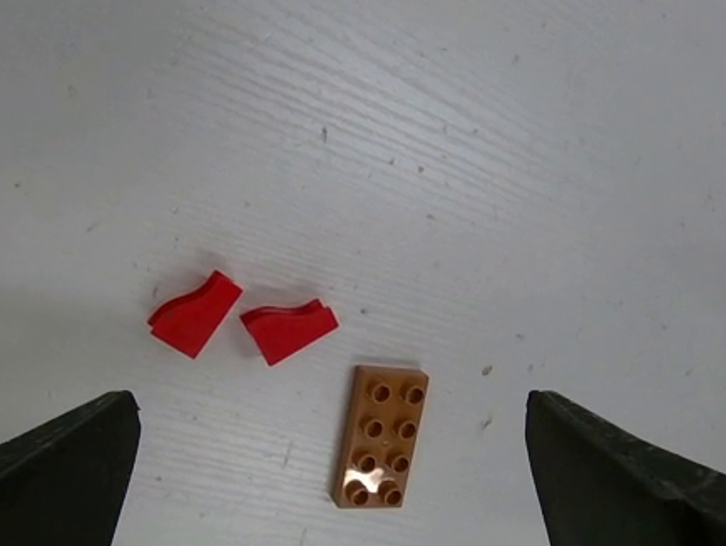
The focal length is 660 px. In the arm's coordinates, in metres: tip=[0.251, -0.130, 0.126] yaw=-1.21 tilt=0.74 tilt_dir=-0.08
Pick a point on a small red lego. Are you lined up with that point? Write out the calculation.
Small red lego: pixel (186, 320)
Going straight down, the gripper lands at: (230, 312)
Offset right in the picture: about -0.018 m
Offset up in the picture: about 0.001 m
Picture right, in the arm's axes = (cos(yaw), sin(yaw)) = (cos(-1.21), sin(-1.21)) = (0.353, -0.936)
Picture up, in the arm's axes = (-sin(yaw), cos(yaw)) = (0.936, 0.353)
Move = offset right * picture right + offset up * picture up = -0.018 * (0.353, -0.936) + 0.001 * (0.936, 0.353) = (-0.005, 0.017) m
Target = tip + move = (0.251, -0.130) + (-0.005, 0.017) = (0.246, -0.113) m
Length of the move = sqrt((-0.005)^2 + 0.017^2) = 0.018 m
Lined up (within 0.02 m)? 0.018 < 0.02, so yes
